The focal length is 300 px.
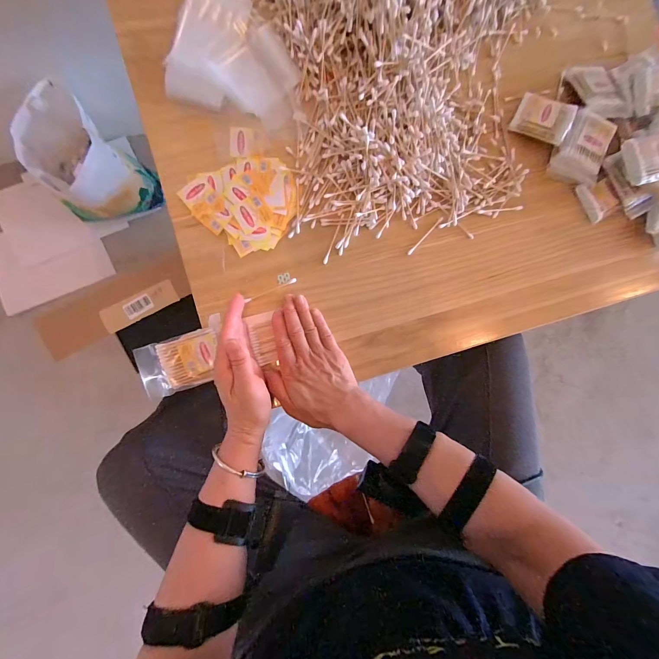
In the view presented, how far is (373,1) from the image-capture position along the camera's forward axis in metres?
0.368

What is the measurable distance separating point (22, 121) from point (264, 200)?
850 millimetres

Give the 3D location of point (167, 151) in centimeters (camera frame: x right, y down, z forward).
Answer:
(-21.2, -23.4, 39.3)

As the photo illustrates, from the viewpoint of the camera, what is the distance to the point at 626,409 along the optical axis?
3.294 ft

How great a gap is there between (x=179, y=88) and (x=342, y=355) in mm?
397

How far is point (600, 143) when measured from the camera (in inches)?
16.64

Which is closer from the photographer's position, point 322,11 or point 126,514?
point 322,11

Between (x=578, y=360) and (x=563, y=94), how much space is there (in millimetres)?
915

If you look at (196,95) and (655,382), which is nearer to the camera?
(196,95)

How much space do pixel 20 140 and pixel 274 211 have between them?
836mm

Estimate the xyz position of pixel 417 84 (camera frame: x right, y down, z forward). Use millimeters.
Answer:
(117, -325, 397)

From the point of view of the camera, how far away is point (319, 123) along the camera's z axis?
406 mm

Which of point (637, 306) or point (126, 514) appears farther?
point (637, 306)

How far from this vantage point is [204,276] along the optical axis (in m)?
0.395

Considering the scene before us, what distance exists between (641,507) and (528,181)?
1.227 meters

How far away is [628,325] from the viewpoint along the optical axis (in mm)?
1033

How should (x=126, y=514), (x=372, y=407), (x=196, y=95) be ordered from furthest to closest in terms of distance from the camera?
(x=126, y=514), (x=196, y=95), (x=372, y=407)

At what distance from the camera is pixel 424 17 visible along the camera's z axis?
396 millimetres

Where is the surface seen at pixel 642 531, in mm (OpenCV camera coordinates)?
(996, 644, 954)

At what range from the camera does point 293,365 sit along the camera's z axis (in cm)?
37.1

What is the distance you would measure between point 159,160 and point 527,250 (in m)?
0.537

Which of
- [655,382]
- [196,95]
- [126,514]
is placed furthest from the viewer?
[655,382]

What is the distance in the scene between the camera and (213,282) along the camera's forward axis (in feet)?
1.298
